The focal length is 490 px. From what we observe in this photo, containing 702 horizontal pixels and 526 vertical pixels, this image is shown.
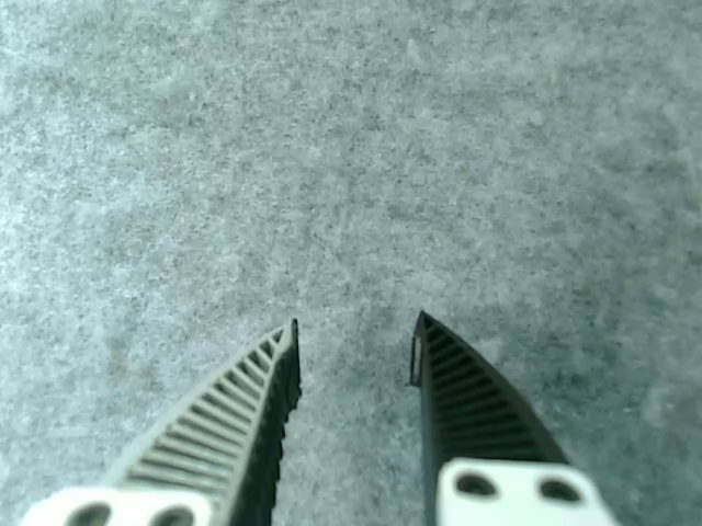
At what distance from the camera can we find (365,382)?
0.423 feet

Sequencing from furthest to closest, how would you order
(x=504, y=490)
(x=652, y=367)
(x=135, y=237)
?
(x=135, y=237)
(x=652, y=367)
(x=504, y=490)

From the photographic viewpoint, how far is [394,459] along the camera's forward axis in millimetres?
124

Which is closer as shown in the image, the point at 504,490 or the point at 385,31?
the point at 504,490

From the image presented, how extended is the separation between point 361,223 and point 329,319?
0.093ft

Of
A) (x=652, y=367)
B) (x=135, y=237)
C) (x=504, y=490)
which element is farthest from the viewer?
(x=135, y=237)

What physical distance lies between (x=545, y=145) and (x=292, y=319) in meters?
0.09

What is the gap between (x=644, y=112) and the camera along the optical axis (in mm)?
137

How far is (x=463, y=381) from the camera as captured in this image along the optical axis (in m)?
0.10

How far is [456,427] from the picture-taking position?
89mm

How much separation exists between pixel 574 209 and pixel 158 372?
12.1 centimetres

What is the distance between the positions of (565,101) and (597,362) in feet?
0.24

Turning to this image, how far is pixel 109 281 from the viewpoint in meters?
0.14

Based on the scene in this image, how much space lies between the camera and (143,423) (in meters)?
0.13

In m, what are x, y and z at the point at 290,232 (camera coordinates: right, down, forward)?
(-0.017, -0.010, 0.140)

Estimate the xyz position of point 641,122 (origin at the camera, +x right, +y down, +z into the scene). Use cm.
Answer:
(8.0, -4.0, 13.7)

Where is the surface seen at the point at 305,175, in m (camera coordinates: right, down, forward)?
(-0.013, -0.026, 0.143)

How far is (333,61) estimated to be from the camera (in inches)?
5.83

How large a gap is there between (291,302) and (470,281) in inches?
1.92

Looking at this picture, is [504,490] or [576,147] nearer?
[504,490]

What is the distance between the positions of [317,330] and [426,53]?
0.285ft

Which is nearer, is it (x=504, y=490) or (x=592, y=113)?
(x=504, y=490)

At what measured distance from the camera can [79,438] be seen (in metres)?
0.13
